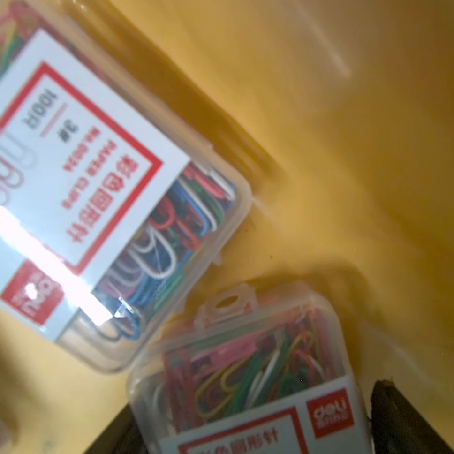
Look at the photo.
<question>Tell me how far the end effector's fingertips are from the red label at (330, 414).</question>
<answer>0.028 m</answer>
